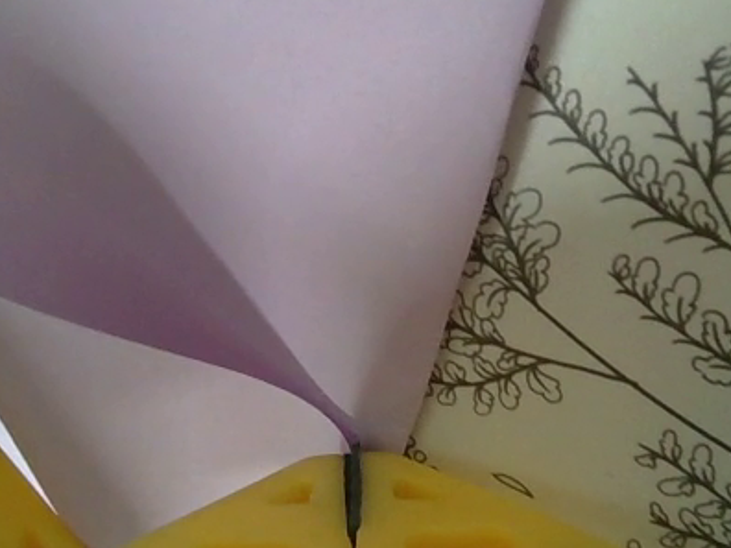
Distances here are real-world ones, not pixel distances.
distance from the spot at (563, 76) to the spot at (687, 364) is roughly 0.030 meters
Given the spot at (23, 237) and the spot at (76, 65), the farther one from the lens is the spot at (23, 237).
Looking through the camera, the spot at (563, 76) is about 0.067 meters away.
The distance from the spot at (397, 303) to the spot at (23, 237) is 0.074 meters.
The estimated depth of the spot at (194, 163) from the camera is 0.093 meters.
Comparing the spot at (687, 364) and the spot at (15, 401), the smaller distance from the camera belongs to the spot at (687, 364).
